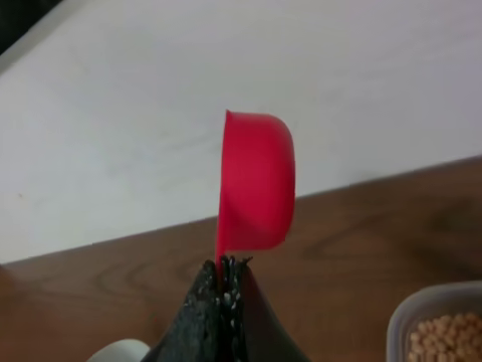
[INFO] Vertical direction from the tool axis to the scoop at (x=251, y=192) in wrist view: up
[INFO] the scoop at (x=251, y=192) L-R distance from jaws: right: 1.0 centimetres
[INFO] the scoop at (x=251, y=192) forward separation from the jaw tips along the approach axis: 1.6 centimetres
